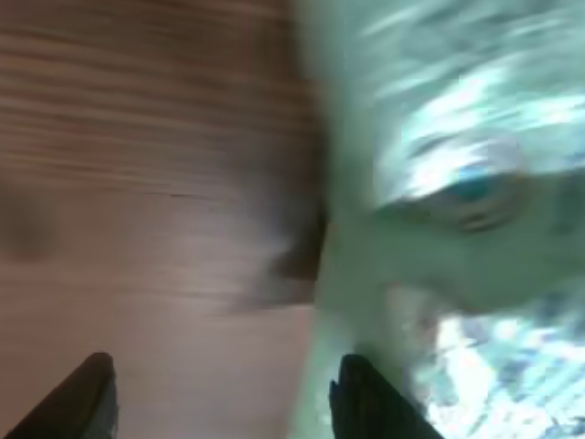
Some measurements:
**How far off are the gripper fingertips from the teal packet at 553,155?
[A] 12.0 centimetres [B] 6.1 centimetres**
[B]

